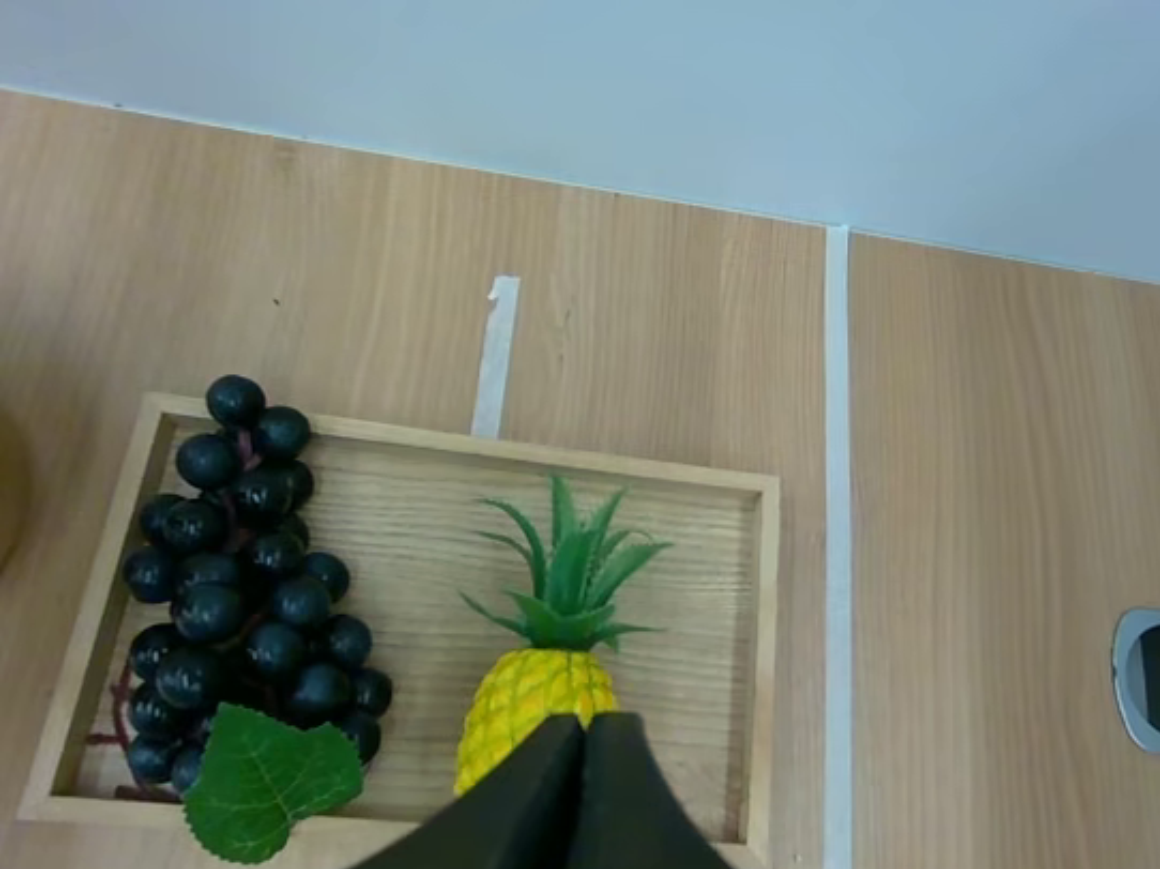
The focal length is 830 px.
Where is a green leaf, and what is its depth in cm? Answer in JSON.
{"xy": [268, 773], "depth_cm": 27.3}
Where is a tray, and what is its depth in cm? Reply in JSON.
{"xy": [392, 510], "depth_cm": 34.6}
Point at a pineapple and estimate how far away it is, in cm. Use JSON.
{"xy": [555, 677], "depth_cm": 28.4}
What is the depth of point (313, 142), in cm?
40.1
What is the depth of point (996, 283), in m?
0.45
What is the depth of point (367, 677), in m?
0.31
